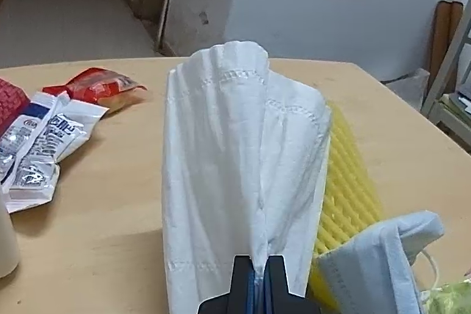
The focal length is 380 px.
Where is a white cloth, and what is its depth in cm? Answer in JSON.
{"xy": [245, 145], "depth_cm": 12.6}
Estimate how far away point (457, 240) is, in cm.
27.2
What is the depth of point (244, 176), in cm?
12.3
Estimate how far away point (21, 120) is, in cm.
23.8
